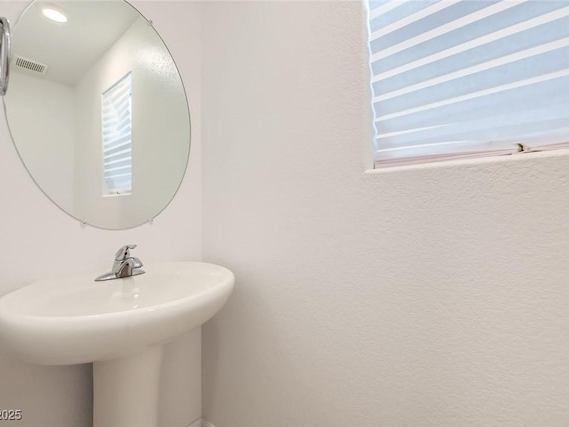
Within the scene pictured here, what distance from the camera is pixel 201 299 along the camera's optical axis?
0.67m

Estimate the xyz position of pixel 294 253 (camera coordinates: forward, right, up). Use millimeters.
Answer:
(844, 31, -125)

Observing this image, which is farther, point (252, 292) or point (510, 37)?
point (252, 292)

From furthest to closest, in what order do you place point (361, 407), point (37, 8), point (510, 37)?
1. point (37, 8)
2. point (361, 407)
3. point (510, 37)

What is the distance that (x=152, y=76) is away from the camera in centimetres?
108

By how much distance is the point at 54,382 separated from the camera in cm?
83

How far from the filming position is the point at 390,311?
0.65 meters

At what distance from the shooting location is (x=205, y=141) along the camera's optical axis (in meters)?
1.18

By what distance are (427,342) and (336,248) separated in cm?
30

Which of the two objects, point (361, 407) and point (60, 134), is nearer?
point (361, 407)

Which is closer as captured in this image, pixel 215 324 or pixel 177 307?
pixel 177 307

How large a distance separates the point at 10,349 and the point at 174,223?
63 centimetres

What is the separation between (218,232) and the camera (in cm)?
111

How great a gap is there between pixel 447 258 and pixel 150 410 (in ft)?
3.01

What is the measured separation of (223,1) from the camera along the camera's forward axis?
1089 millimetres

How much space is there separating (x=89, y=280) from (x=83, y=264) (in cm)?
9

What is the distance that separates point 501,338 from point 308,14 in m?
0.95

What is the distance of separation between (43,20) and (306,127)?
0.89 m

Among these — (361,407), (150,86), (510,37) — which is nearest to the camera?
(510,37)

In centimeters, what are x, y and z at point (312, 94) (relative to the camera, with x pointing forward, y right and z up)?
(80, 8, 35)

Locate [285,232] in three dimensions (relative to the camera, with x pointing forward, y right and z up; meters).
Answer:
(0.87, 0.00, -0.06)

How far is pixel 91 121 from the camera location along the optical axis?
938mm

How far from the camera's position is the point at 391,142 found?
2.43ft
